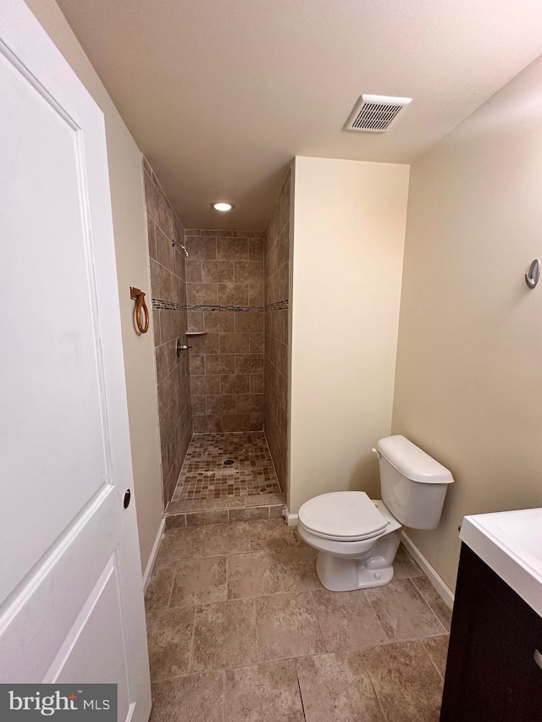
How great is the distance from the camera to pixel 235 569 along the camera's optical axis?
5.57 ft

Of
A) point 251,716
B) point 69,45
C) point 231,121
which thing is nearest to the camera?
point 69,45

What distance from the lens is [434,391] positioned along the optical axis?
1.56 m

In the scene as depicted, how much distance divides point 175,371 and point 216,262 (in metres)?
1.36

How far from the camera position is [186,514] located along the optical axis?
2.04 metres

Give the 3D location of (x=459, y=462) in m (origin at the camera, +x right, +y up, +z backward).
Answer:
(0.91, -0.49, -1.39)

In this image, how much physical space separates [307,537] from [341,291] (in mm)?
1411

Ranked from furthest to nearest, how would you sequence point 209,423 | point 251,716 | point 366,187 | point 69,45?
point 209,423, point 366,187, point 251,716, point 69,45

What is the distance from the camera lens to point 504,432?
1171 mm

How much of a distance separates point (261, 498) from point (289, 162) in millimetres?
2293

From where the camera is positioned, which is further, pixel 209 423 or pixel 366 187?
pixel 209 423

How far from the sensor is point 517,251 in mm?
1108

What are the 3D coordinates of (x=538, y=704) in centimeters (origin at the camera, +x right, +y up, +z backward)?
(59, -76, -63)

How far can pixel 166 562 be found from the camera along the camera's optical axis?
1747 mm

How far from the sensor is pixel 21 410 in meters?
0.49

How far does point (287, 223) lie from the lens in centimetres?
193

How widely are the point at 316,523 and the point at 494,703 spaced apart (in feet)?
2.67

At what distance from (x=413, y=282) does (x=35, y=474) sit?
1.88m

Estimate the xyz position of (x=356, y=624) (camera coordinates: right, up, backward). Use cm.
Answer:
(41, -128, -140)

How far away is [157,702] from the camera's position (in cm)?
110

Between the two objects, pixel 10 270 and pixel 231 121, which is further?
pixel 231 121

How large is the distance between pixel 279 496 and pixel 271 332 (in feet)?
4.72

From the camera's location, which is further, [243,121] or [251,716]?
[243,121]
